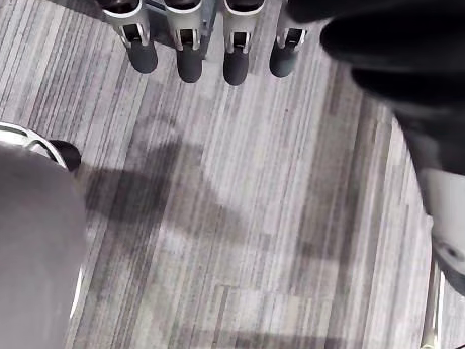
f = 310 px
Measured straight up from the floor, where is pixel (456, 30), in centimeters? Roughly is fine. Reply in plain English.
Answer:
It's 58 centimeters up.
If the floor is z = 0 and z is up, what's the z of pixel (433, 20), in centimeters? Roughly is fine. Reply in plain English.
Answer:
It's 58 centimeters up.
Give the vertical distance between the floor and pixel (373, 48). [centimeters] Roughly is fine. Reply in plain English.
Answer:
It's 57 centimeters up.
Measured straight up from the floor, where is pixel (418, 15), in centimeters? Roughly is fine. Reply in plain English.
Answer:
Its height is 58 centimeters.
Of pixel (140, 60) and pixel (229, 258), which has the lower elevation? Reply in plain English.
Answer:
Pixel (229, 258) is lower.
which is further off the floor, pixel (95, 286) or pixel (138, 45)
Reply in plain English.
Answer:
It's pixel (138, 45).
